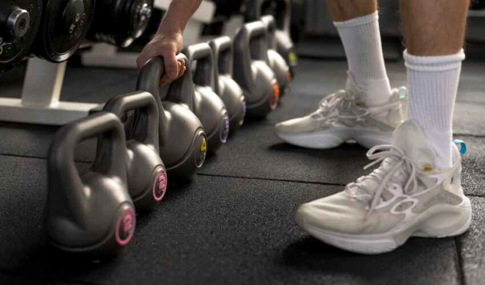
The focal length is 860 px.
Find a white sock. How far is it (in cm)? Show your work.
Pixel: (435, 98)
Opposite edges: (430, 56), (440, 168)
Size in the image = √((440 - 430)² + (168 - 56)²) = 112 px
Real size ≈ 18.3 cm
Depth = focal length · real size / size in the image = 860 · 18.3 / 112 = 140.5 cm
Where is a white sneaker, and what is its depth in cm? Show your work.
Pixel: (392, 199)
Opposite edges: (308, 232), (460, 172)
Size in the image = √((460 - 308)² + (232 - 172)²) = 163 px
Real size ≈ 26.8 cm
Depth = focal length · real size / size in the image = 860 · 26.8 / 163 = 141.4 cm
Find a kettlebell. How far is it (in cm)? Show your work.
Pixel: (91, 192)
Opposite edges: (88, 256), (91, 115)
Size in the image = √((91 - 88)² + (256 - 115)²) = 141 px
Real size ≈ 21.1 cm
Depth = focal length · real size / size in the image = 860 · 21.1 / 141 = 128.7 cm
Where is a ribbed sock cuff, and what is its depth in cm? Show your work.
Pixel: (433, 61)
Opposite edges: (404, 63), (464, 58)
Size in the image = √((464 - 404)² + (63 - 58)²) = 60 px
Real size ≈ 9.7 cm
Depth = focal length · real size / size in the image = 860 · 9.7 / 60 = 139.0 cm
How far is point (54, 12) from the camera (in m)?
1.79
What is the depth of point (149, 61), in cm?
156.5
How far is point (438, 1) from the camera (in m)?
1.36
